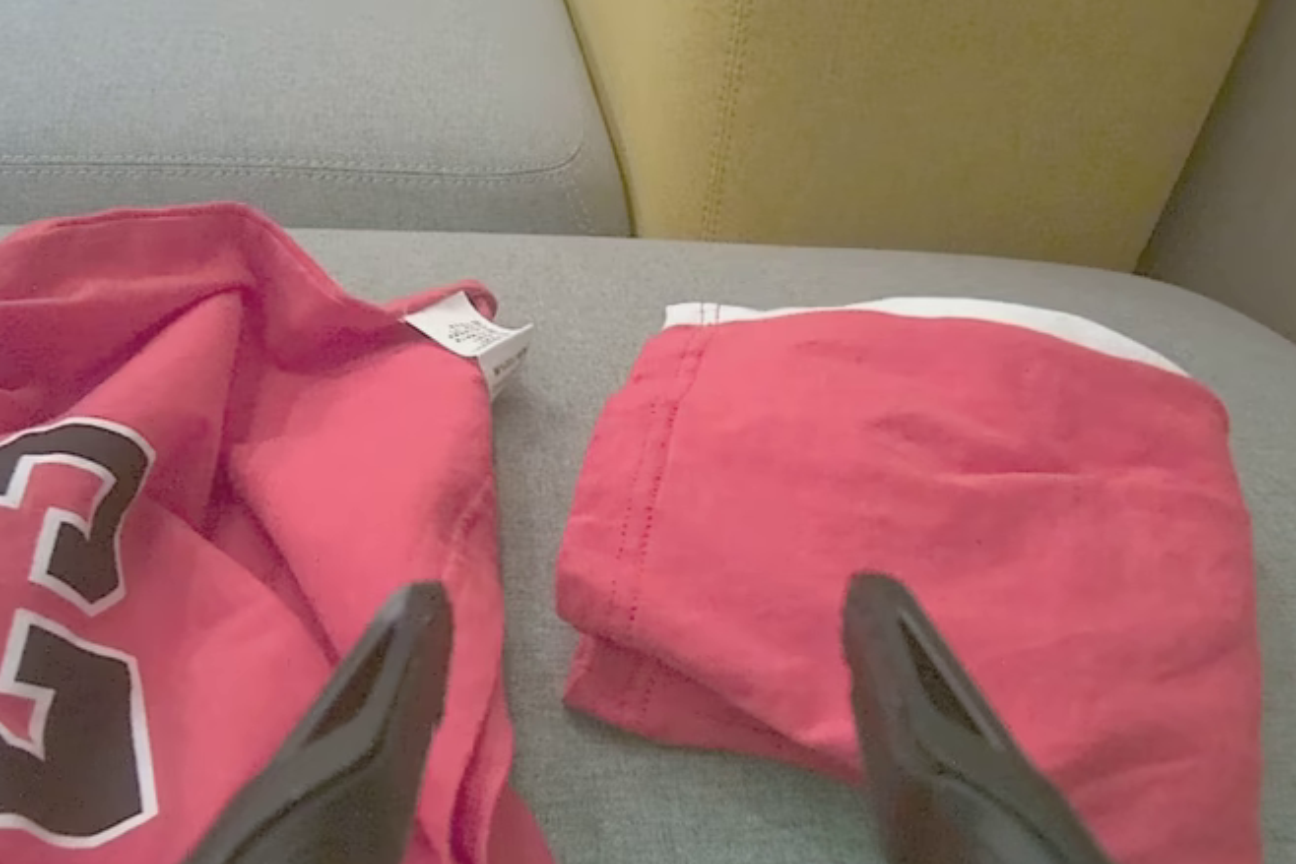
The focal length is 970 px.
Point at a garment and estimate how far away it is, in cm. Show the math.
Position in the image: (958, 445)
Opposite edges: (596, 434), (1259, 663)
Apparent size = √((1259 - 596)² + (663 - 434)²) = 701 px
True size ≈ 16.1 cm
Distance = focal length × true size / apparent size = 970 × 16.1 / 701 = 22.3 cm
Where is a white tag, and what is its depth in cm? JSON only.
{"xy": [450, 321], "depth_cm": 29.7}
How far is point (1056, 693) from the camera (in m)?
0.20
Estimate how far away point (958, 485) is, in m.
0.23
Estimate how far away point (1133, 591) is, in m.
0.22
